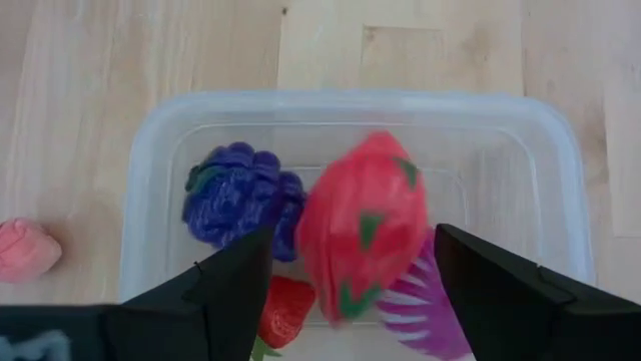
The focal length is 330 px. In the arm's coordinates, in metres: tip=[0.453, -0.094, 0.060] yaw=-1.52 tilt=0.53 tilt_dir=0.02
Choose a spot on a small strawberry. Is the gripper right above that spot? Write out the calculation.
Small strawberry: pixel (285, 310)
Spot straight below the gripper: (352, 236)
Offset right in the image ~ -0.025 m
Offset up in the image ~ -0.030 m
Image right, in the arm's axes = (cos(yaw), sin(yaw)) = (cos(-1.52), sin(-1.52)) = (0.051, -0.999)
Image up, in the arm's axes = (-sin(yaw), cos(yaw)) = (0.999, 0.051)
Move = offset right * image right + offset up * image up = -0.025 * (0.051, -0.999) + (-0.030) * (0.999, 0.051) = (-0.031, 0.023) m
Goal = tip + move = (0.453, -0.094) + (-0.031, 0.023) = (0.422, -0.071) m
Length of the move = sqrt((-0.031)**2 + 0.023**2) = 0.039 m
Lined up (within 0.02 m)? 0.039 >= 0.02, so no
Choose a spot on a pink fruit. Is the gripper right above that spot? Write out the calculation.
Pink fruit: pixel (25, 249)
Spot straight below the gripper: (352, 236)
Offset right in the image ~ -0.144 m
Offset up in the image ~ -0.006 m
Image right, in the arm's axes = (cos(yaw), sin(yaw)) = (cos(-1.52), sin(-1.52)) = (0.051, -0.999)
Image up, in the arm's axes = (-sin(yaw), cos(yaw)) = (0.999, 0.051)
Move = offset right * image right + offset up * image up = -0.144 * (0.051, -0.999) + (-0.006) * (0.999, 0.051) = (-0.013, 0.144) m
Goal = tip + move = (0.453, -0.094) + (-0.013, 0.144) = (0.440, 0.050) m
Length of the move = sqrt((-0.013)**2 + 0.144**2) = 0.145 m
Lined up (within 0.02 m)? 0.145 >= 0.02, so no
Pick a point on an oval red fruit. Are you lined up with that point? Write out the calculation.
Oval red fruit: pixel (366, 226)
Spot straight below the gripper: (352, 236)
Offset right in the image ~ 0.004 m
Offset up in the image ~ 0.004 m
Image right, in the arm's axes = (cos(yaw), sin(yaw)) = (cos(-1.52), sin(-1.52)) = (0.051, -0.999)
Image up, in the arm's axes = (-sin(yaw), cos(yaw)) = (0.999, 0.051)
Move = offset right * image right + offset up * image up = 0.004 * (0.051, -0.999) + 0.004 * (0.999, 0.051) = (0.004, -0.004) m
Goal = tip + move = (0.453, -0.094) + (0.004, -0.004) = (0.457, -0.098) m
Length of the move = sqrt(0.004**2 + (-0.004)**2) = 0.006 m
Lined up (within 0.02 m)? 0.006 < 0.02, so yes
